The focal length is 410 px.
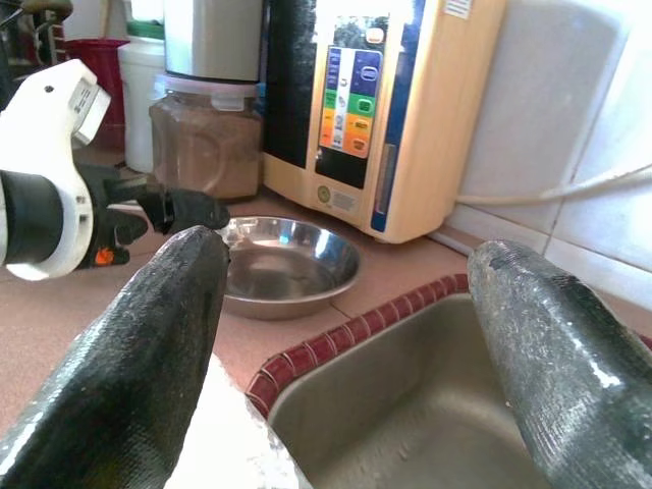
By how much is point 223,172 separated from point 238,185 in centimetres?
2.7

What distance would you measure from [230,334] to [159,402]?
0.778 ft

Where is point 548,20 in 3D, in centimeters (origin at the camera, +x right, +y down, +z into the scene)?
(23.6, -23.0, 42.0)

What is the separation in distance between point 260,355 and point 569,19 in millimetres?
442

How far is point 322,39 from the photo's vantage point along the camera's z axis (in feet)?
1.369

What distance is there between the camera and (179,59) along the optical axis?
467mm

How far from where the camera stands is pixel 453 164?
1.470ft

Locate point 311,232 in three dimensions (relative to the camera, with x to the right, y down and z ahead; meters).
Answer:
(-0.012, -0.007, 0.396)

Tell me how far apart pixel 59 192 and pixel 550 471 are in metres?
0.245

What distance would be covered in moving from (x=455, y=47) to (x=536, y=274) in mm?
353

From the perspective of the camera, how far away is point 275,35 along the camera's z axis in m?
0.472

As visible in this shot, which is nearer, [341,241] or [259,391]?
[259,391]

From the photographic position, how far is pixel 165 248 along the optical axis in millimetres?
85

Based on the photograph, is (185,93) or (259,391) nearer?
(259,391)

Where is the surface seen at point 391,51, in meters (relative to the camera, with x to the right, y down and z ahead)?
(0.062, -0.171, 0.365)

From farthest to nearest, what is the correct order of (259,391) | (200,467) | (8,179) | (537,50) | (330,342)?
(537,50)
(330,342)
(259,391)
(8,179)
(200,467)

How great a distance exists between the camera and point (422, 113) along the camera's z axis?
1.204ft

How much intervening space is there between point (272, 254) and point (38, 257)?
0.208 meters

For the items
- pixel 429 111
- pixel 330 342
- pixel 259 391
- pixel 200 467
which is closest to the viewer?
pixel 200 467

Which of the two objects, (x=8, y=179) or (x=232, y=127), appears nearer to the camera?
(x=8, y=179)

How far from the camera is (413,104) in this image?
0.363 meters

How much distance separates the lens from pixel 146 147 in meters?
0.559

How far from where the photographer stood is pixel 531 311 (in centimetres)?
7.1
